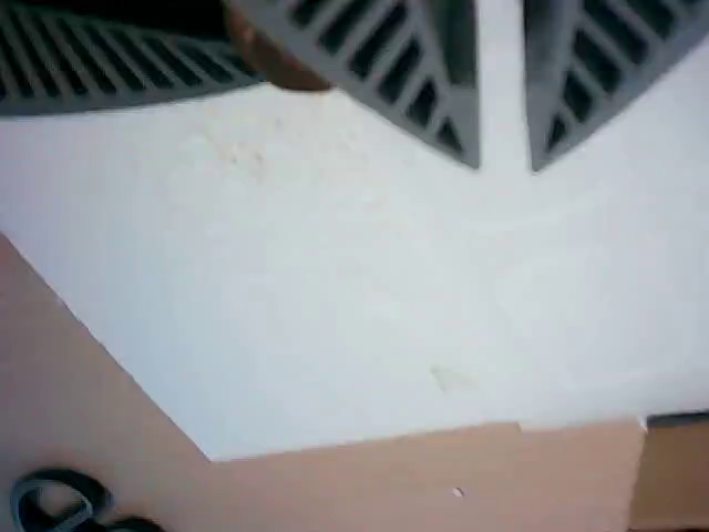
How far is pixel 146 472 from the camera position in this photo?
0.212 meters

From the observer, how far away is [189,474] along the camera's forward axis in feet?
0.700

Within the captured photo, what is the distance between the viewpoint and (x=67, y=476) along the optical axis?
20.5cm

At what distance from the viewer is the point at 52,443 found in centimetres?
20.5

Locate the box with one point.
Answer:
[676, 478]

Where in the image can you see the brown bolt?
[283,69]

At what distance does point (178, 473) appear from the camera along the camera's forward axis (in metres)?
0.213

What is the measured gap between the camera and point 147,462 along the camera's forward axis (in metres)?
0.211

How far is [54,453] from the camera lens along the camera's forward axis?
20.7cm
